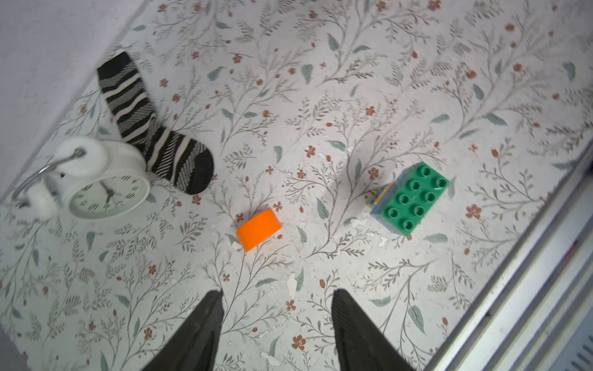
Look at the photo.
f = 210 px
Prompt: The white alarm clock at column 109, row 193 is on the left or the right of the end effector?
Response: left

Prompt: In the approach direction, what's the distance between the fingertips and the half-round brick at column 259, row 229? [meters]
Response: 0.167 m

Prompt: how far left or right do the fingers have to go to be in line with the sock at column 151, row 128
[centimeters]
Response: left 22.2 cm

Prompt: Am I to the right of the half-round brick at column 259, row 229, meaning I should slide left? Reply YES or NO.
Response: YES

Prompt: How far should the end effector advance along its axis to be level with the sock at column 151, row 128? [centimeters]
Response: 29.3 cm

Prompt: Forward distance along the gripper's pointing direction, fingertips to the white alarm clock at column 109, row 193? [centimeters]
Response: 19.2 cm

